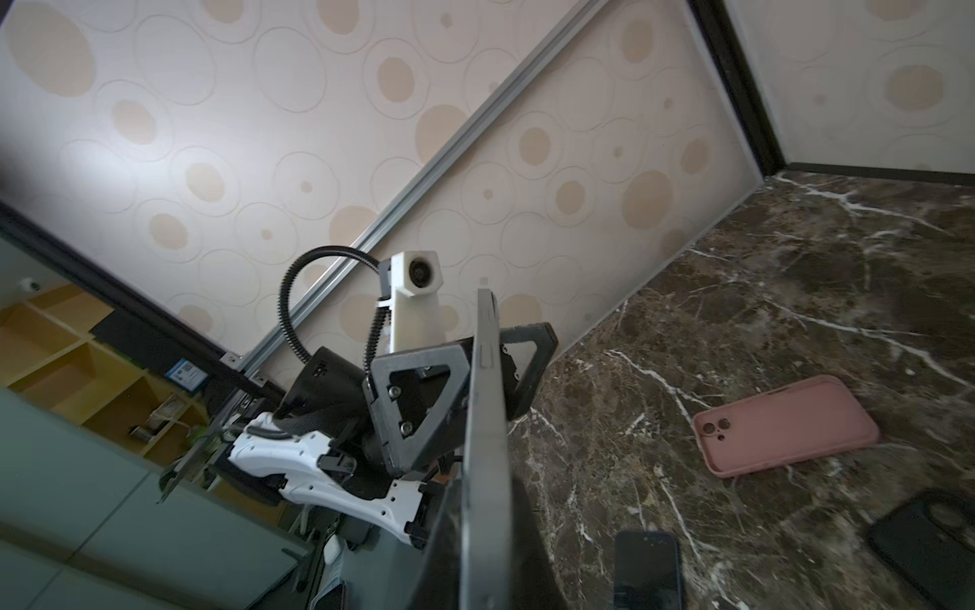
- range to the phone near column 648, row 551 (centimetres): 38
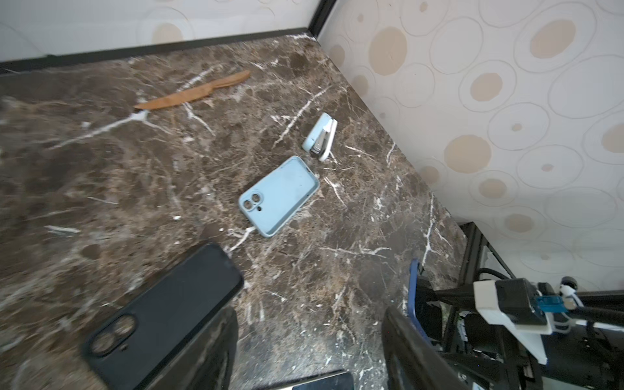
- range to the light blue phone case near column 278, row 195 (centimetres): 37
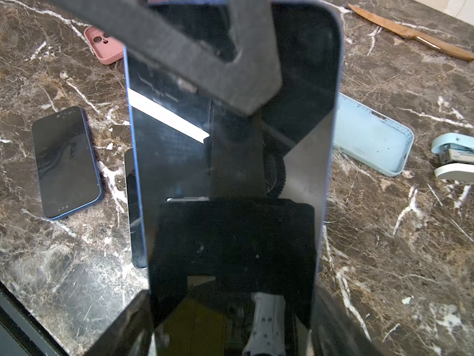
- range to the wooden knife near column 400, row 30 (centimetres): 35
